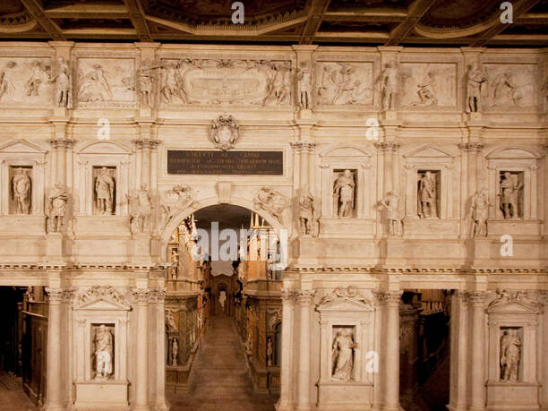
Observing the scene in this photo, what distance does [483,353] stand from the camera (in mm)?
15386

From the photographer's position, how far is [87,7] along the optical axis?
14.3 metres

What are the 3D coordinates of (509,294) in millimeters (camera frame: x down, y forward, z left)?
(2447, 15645, -6295)

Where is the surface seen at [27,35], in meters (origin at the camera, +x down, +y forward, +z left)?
(-4.36, 15.36, 6.46)

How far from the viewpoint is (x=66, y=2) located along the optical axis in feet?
46.5

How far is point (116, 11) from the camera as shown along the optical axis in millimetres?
14384

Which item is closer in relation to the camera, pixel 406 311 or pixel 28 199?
pixel 28 199

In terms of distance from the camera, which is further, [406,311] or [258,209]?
[406,311]

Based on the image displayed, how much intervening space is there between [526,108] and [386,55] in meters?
4.09

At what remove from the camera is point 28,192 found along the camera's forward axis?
15477mm

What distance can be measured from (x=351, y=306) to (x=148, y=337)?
5556mm

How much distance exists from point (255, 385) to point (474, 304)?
9474 millimetres

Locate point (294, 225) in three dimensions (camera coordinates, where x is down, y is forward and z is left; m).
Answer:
(0.59, 15.74, -0.52)

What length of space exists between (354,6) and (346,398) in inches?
391

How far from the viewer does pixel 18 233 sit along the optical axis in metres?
15.2

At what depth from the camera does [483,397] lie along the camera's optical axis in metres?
15.2

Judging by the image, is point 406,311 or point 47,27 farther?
point 406,311

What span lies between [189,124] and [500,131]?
8398 mm

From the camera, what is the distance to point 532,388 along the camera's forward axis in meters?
15.5

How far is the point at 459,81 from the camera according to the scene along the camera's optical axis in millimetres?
16500

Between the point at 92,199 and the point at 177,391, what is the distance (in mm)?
8832
